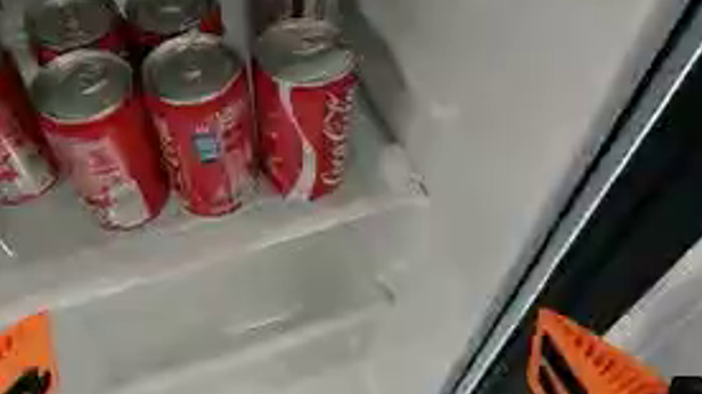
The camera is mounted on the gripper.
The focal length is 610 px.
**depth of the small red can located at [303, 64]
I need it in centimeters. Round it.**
approx. 32 cm

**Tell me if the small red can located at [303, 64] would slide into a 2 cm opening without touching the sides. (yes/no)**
no

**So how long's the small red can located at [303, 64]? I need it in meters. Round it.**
approx. 0.11 m

